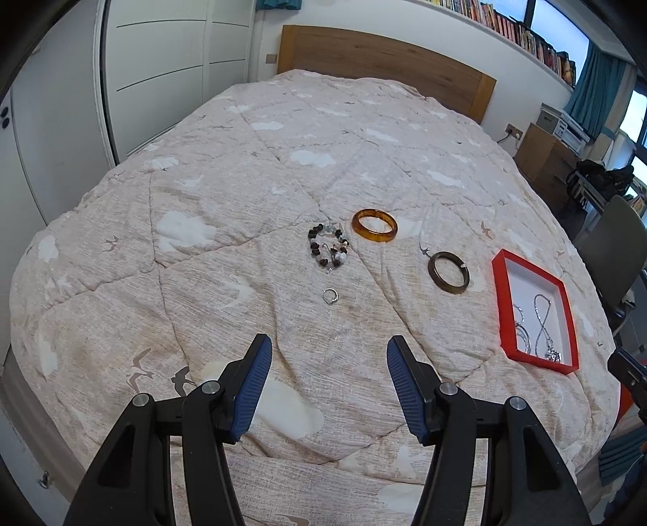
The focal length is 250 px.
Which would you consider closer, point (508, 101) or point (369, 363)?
point (369, 363)

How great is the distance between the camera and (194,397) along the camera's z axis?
6.6 cm

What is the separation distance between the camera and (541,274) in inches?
14.79

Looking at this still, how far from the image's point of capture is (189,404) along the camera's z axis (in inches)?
2.45

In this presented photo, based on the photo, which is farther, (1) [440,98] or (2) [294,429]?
(1) [440,98]

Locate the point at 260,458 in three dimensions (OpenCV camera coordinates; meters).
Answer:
(-0.059, 0.156, 0.166)

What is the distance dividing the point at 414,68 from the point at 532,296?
5.530 ft

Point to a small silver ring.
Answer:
[330, 296]

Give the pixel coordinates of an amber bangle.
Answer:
(374, 225)

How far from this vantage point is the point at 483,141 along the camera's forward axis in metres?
1.008

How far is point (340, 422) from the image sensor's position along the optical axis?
8.50 inches

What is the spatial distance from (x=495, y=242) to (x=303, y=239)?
40.1cm

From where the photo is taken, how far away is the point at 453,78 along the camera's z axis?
1166 millimetres

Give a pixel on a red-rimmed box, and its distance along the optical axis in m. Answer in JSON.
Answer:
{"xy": [502, 299], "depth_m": 0.333}

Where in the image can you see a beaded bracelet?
(328, 247)

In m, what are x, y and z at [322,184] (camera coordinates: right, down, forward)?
(-0.011, -0.173, 0.451)

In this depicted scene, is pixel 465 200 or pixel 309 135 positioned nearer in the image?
pixel 465 200

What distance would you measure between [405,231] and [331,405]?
0.297 metres

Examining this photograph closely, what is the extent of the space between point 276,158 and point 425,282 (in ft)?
1.318

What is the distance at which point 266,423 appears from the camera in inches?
7.96

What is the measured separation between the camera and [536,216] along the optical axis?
0.620 metres

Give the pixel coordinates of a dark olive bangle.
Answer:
(449, 272)
